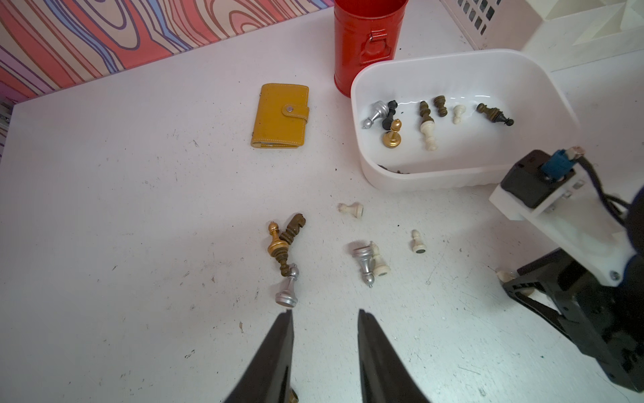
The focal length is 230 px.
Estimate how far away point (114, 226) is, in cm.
30.9
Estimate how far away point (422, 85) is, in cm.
32.5
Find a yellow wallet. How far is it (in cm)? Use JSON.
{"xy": [282, 116], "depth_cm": 33.9}
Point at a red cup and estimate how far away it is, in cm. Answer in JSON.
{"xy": [362, 34], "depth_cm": 27.7}
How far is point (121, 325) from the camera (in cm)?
26.2
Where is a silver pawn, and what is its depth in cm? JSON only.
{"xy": [286, 291], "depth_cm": 24.8}
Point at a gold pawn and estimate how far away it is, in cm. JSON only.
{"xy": [276, 238], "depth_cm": 27.6}
